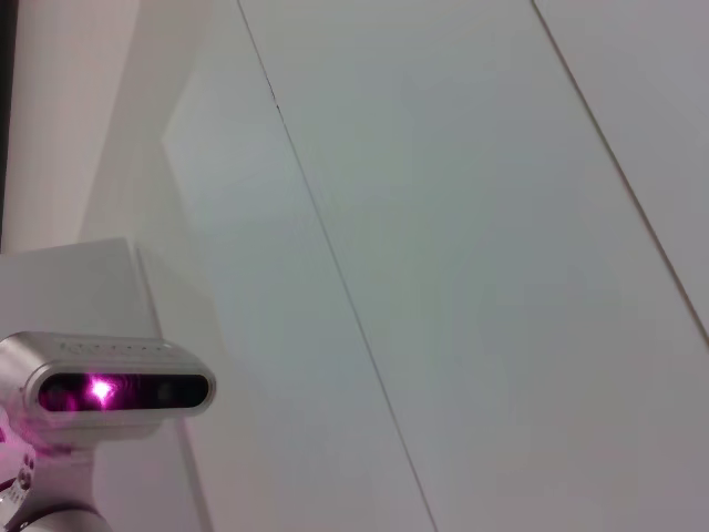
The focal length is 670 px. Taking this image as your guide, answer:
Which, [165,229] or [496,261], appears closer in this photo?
[496,261]

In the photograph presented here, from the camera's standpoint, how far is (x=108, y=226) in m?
1.52

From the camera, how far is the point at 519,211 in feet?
1.64

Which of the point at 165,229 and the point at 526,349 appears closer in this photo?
the point at 526,349

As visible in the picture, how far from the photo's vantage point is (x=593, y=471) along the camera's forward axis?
48.8 centimetres

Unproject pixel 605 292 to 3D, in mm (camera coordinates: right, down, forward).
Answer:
(163, 16, 451)

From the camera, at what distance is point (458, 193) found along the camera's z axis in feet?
1.80

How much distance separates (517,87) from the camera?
1.590ft

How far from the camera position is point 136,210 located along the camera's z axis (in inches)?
52.07

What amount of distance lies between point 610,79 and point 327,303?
0.41m

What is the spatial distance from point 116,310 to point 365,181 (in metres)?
0.91

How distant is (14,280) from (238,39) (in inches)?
32.83

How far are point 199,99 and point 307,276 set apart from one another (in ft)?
1.18

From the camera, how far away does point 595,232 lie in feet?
1.48

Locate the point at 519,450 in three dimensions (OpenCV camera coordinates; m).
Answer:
(0.125, 0.146, 0.540)

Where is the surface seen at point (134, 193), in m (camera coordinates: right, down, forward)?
(-0.445, -0.146, 1.321)

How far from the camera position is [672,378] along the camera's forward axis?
42.6 cm

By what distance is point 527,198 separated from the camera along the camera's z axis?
0.49 meters

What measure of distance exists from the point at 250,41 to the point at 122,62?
0.57 metres

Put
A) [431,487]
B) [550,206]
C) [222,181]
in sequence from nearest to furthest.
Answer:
[550,206] < [431,487] < [222,181]

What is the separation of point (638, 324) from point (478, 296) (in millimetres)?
141

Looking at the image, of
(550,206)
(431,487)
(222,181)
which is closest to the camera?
(550,206)

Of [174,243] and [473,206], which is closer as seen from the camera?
[473,206]
